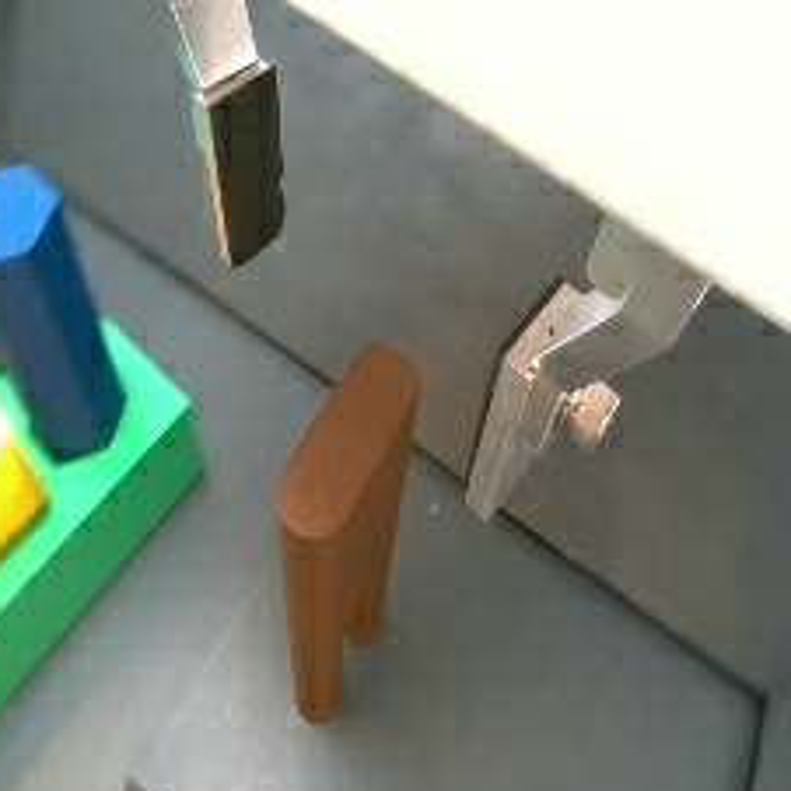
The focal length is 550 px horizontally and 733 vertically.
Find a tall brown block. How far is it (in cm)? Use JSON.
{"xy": [337, 498], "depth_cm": 16.3}
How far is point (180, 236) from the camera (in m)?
0.410
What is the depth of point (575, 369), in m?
0.097
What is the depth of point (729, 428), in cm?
27.7
